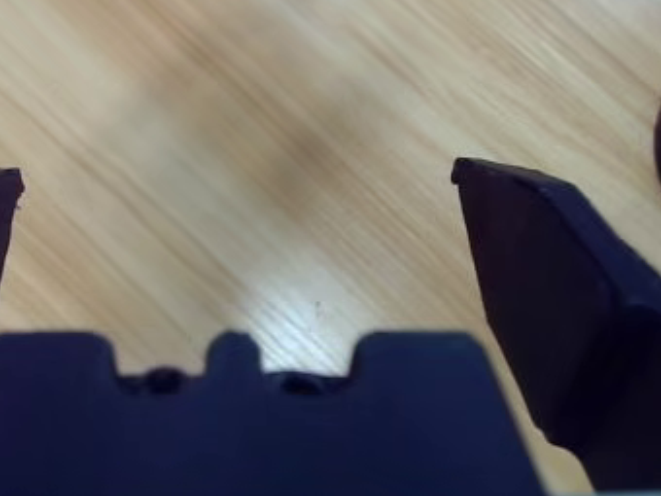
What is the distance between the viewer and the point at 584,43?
32.6 centimetres

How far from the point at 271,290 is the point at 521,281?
7.86 inches

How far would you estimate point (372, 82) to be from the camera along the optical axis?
1.006ft

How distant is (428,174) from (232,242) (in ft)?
0.355

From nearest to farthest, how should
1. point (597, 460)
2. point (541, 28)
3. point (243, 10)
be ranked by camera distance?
point (597, 460) → point (243, 10) → point (541, 28)

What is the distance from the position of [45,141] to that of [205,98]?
86mm

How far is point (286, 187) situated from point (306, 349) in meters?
0.083

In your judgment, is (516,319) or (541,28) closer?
(516,319)

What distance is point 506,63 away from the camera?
319mm

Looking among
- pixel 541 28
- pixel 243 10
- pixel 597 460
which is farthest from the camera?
pixel 541 28

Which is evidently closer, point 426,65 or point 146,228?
point 146,228

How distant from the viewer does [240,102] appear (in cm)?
29.4

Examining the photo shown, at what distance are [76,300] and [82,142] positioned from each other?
0.081 m

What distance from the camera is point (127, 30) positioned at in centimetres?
28.4

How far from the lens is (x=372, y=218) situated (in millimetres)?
306

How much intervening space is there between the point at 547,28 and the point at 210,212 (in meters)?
0.205

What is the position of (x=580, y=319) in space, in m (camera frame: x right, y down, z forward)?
(0.035, 0.010, 0.091)

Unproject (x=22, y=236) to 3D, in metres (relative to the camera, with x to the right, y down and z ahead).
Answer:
(-0.156, -0.005, 0.274)

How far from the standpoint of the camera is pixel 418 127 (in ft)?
1.018

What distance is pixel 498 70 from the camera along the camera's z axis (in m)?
0.318

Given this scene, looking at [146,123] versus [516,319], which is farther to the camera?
[146,123]

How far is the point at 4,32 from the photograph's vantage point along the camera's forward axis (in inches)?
10.74

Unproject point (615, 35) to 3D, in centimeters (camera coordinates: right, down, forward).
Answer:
(15.1, -11.4, 32.9)
